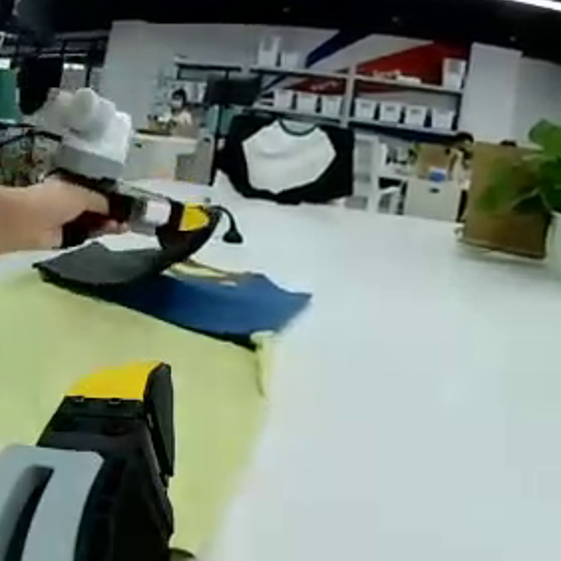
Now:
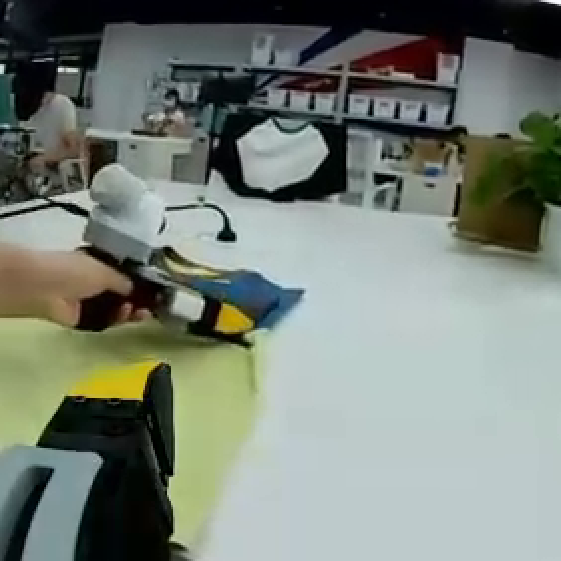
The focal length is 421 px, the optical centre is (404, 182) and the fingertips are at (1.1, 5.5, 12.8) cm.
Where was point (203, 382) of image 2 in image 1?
[208, 384]
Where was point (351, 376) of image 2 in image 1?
[358, 381]
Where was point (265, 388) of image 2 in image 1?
[272, 392]
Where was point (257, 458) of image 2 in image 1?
[264, 463]
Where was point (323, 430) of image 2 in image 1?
[330, 435]
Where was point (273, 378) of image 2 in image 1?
[280, 382]
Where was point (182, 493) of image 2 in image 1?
[184, 496]
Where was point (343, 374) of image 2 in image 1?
[350, 379]
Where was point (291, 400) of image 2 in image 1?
[297, 404]
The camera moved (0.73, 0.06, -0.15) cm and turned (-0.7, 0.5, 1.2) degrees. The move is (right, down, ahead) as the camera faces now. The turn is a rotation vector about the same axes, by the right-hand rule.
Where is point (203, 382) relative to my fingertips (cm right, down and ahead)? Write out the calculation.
In image 1: (208, 384)
Lens distortion: too large to triangulate
Estimated depth: about 28.4 cm
Right of the camera: about -16.2 cm
Down from the camera: about 16.2 cm
Offset = (right, down, depth) - fingertips = (-16.2, 16.2, 28.4) - (1.1, 5.5, 12.8) = (-17.3, 10.7, 15.6) cm
Between the fingers? no
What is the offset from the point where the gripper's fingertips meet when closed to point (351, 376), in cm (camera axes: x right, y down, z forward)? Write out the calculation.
In image 1: (358, 381)
Lens distortion: too large to triangulate
Estimated depth: about 34.1 cm
Right of the camera: about -4.7 cm
Down from the camera: about 17.2 cm
Offset = (right, down, depth) - fingertips = (-4.7, 17.2, 34.1) - (1.1, 5.5, 12.8) = (-5.8, 11.7, 21.3) cm
Between the fingers? no
